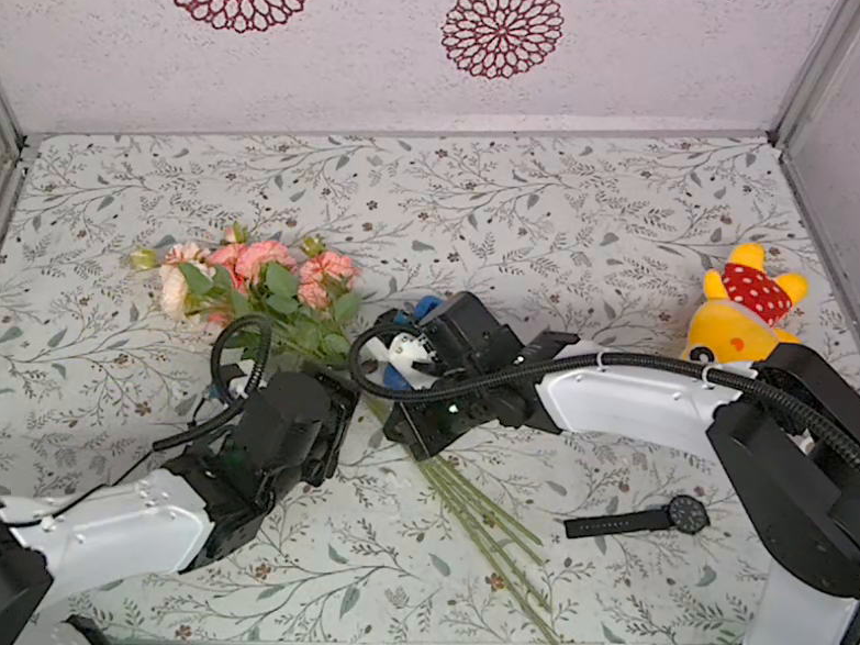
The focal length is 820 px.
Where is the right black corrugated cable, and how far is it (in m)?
(732, 371), 0.543 m
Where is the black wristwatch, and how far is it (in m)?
(691, 514), 0.871 m
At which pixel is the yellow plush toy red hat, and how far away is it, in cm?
(746, 310), 96.4 cm
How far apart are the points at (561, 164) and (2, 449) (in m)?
0.831
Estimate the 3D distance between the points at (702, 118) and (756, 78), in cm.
9.9
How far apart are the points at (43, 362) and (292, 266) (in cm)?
32.4
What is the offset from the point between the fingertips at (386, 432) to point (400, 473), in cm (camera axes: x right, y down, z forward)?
1.6, 4.6, 0.2
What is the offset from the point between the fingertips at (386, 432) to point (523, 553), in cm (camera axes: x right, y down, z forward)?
13.8, 10.4, -7.4
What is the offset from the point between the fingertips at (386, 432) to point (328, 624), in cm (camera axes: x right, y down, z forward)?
-5.9, 16.4, -10.0
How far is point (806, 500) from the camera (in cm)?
47.9
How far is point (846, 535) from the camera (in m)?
0.473
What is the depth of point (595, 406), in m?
0.628
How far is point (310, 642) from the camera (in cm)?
80.0
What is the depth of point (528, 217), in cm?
114.8
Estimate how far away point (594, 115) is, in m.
1.264
